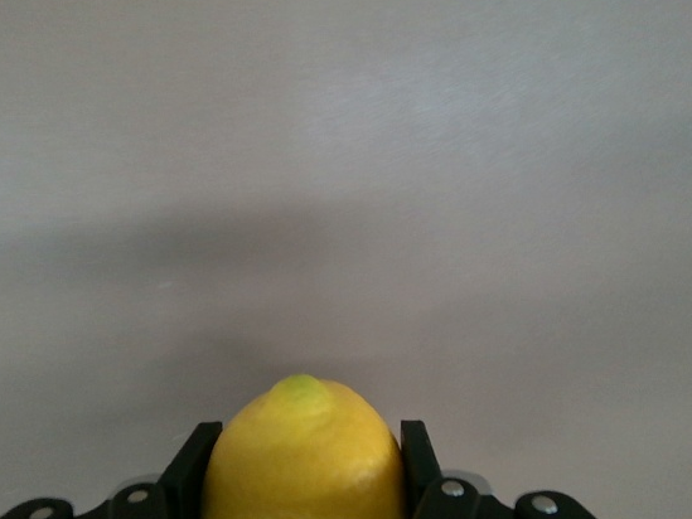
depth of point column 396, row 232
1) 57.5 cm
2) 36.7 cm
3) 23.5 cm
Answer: 3
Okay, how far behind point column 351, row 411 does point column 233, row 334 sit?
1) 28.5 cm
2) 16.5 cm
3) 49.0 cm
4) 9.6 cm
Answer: 4
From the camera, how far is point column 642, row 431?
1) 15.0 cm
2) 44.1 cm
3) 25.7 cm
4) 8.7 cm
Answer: 3
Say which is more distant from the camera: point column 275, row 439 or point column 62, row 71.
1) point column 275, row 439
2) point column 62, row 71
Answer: 2
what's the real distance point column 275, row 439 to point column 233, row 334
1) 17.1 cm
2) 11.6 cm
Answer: 2
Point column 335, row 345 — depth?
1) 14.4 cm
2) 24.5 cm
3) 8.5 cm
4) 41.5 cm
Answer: 2
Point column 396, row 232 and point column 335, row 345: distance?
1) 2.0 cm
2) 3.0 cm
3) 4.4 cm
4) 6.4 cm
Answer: 4
